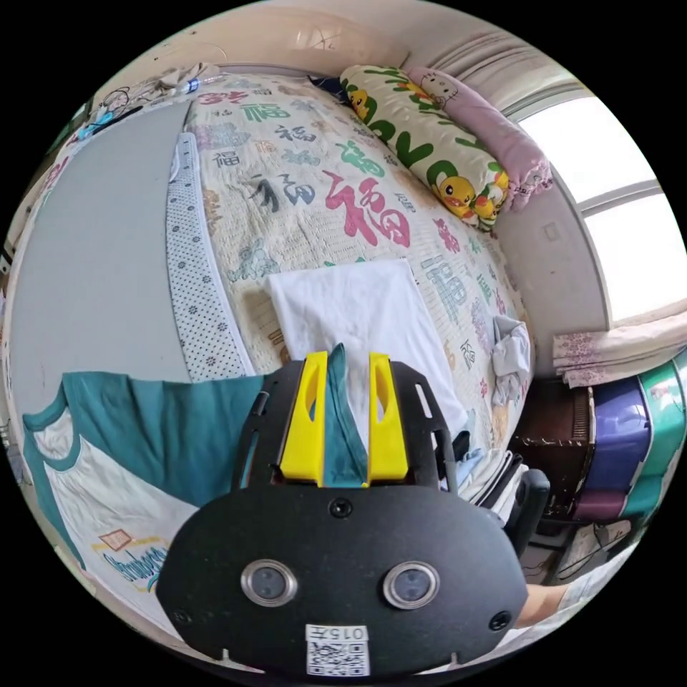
### How far is the spot at pixel (298,355) from where the picture was taken? Give it in inches.
11.0 in

### farther from camera: the spot at pixel (512,414) or the spot at pixel (440,356)?
The spot at pixel (512,414)

### Tell me if the spot at pixel (481,418) is farther away than the spot at pixel (195,212).
Yes

### depth from camera for the spot at pixel (217,420)
Give it in inches.
8.4 in

### How far is the spot at pixel (440,356) located from the spot at pixel (481,418)? Give it in inches.
12.0 in

### How much distance separates the camera from the spot at pixel (179,449)? Give it in inches.
7.0 in

